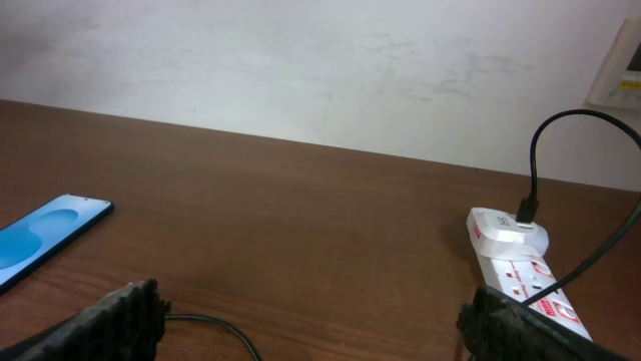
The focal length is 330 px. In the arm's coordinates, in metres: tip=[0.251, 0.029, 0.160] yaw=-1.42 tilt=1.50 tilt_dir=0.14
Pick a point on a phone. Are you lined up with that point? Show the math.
Phone: pixel (43, 232)
Spot straight below the gripper: below the picture
Gap right in the picture ~ -0.287 m
Gap up in the picture ~ 0.212 m
Picture right, in the arm's axes = (cos(yaw), sin(yaw)) = (cos(-1.42), sin(-1.42)) = (0.150, -0.989)
Picture up, in the arm's axes = (-sin(yaw), cos(yaw)) = (0.989, 0.150)
Move = gap right * picture right + gap up * picture up = -0.287 * (0.150, -0.989) + 0.212 * (0.989, 0.150) = (0.167, 0.316) m
Goal = tip + move = (0.251, 0.029) + (0.167, 0.316) = (0.418, 0.345) m
Distance to move = sqrt(0.167**2 + 0.316**2) = 0.357 m
Lined up (within 0.02 m)? 0.357 >= 0.02, so no
